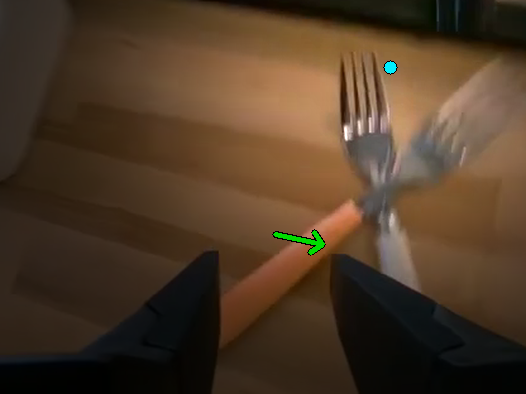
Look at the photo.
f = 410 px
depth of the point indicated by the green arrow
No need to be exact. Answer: About 198 millimeters
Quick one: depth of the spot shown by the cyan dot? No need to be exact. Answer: About 208 millimeters
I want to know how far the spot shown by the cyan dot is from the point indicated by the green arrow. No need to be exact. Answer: About 95 millimeters
